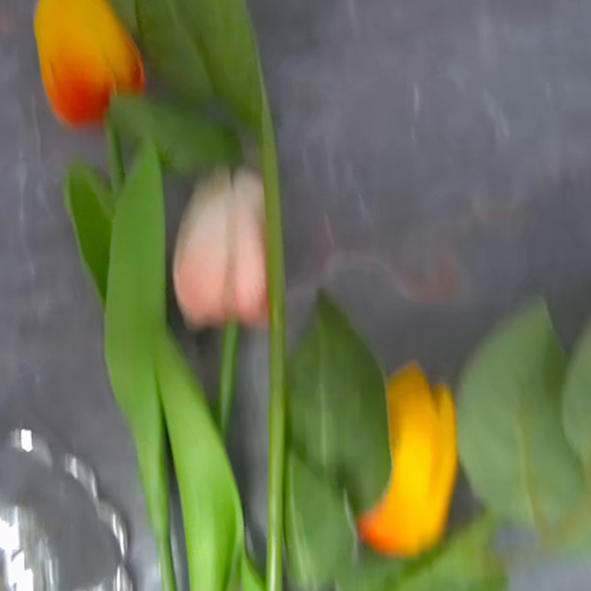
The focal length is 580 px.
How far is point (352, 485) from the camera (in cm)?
15.6
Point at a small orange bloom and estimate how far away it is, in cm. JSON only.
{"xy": [85, 45], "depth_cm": 17.8}
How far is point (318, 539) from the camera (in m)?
0.160
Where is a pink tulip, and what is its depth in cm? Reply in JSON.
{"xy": [222, 227], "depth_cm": 16.7}
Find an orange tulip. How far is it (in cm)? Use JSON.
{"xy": [405, 524], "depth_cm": 15.5}
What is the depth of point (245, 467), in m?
0.190
